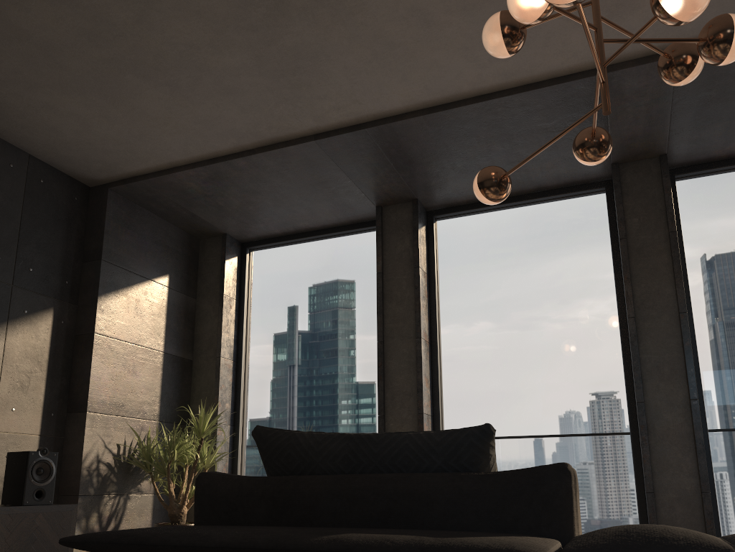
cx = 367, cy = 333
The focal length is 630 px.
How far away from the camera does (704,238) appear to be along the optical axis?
185 inches

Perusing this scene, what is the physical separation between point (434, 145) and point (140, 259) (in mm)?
2660

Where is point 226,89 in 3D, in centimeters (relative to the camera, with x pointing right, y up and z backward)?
(-88, 152, -394)

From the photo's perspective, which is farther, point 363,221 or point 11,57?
point 363,221

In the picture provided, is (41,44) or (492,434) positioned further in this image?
(41,44)

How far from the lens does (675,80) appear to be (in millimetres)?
2838

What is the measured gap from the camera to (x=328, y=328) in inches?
226

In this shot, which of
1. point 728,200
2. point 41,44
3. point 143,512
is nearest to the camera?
point 41,44

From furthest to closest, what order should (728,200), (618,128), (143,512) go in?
(143,512) → (728,200) → (618,128)

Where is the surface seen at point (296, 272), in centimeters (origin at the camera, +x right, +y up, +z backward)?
(-67, 59, -601)

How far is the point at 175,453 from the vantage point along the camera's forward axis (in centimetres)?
478

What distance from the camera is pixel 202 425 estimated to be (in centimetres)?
498

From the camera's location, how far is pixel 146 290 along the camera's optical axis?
17.8 feet

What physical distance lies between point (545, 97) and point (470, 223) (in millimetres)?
1585

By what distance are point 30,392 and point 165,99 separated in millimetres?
2253

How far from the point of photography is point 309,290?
5.91 metres

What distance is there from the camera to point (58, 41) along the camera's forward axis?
3506 mm

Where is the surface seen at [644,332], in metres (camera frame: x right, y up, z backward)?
(1.95, 0.01, -4.46)

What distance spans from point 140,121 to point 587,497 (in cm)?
410

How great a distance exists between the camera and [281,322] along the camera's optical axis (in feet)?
19.5

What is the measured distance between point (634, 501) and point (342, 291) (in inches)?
115

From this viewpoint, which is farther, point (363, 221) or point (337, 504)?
point (363, 221)

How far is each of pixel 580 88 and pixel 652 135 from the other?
0.87m
